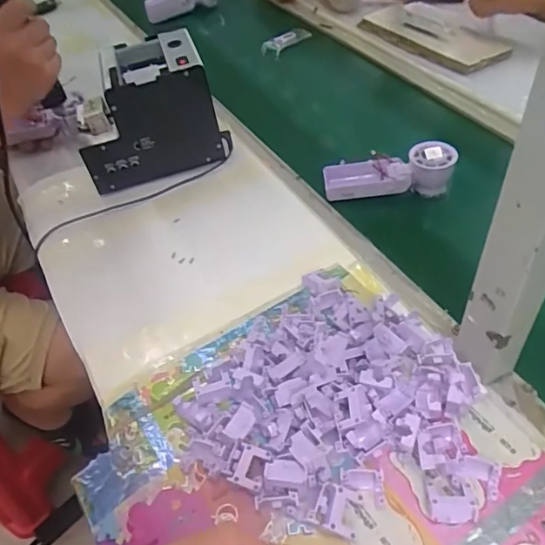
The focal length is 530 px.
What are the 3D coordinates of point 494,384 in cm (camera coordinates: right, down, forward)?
(20.6, 10.4, 49.3)

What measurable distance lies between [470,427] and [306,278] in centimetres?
21.5

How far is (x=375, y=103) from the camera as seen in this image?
1.129 meters

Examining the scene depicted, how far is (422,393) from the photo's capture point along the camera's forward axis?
1.564ft

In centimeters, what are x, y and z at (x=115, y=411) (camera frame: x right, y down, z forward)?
(-15.1, 13.3, 51.0)

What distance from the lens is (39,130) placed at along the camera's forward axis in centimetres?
83.0

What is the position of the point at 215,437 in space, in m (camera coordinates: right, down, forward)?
(-0.050, 0.143, 0.462)

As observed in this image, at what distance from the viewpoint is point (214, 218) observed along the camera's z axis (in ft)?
2.242

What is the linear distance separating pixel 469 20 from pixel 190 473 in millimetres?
866

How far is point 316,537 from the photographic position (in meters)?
0.414

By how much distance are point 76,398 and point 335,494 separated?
0.605 m

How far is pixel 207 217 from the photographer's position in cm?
68.8

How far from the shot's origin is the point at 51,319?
2.613 feet

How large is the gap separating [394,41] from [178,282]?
68.5cm

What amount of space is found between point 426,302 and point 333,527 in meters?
0.273

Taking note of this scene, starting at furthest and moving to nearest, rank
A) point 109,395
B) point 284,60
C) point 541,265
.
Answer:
point 284,60 → point 109,395 → point 541,265

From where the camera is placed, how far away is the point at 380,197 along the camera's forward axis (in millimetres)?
706

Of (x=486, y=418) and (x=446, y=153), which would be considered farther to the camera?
(x=446, y=153)

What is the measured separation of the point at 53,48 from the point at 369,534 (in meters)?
0.638

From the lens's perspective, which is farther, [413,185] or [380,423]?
[413,185]

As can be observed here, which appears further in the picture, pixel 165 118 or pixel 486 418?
pixel 165 118

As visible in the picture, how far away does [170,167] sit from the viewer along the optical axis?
2.419ft

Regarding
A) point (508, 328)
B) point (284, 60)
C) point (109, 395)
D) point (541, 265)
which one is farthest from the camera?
point (284, 60)
